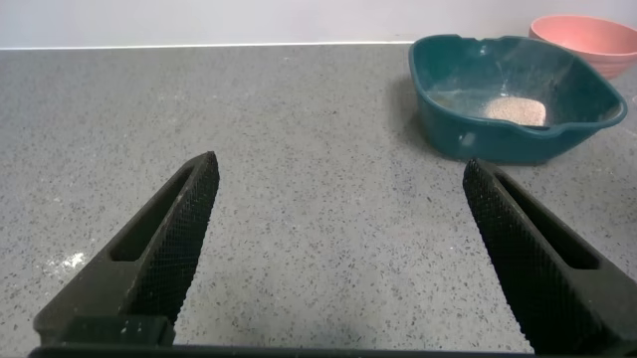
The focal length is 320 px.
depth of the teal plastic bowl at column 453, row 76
0.468 m

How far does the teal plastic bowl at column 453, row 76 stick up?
0.079 m

